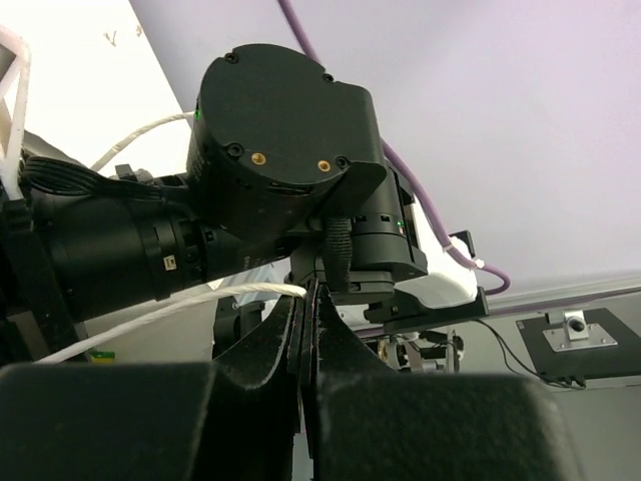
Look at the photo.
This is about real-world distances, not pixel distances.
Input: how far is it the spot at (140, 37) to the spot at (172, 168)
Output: approximately 236 millimeters
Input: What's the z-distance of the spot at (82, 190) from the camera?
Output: approximately 158 millimeters
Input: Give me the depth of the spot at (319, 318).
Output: approximately 108 millimeters
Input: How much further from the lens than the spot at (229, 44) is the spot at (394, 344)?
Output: approximately 393 millimeters
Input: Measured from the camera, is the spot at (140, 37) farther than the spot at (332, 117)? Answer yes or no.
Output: yes
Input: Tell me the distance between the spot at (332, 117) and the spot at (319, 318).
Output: approximately 77 millimeters
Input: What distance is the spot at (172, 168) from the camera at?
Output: approximately 686 millimeters
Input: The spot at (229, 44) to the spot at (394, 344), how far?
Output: approximately 847 millimeters
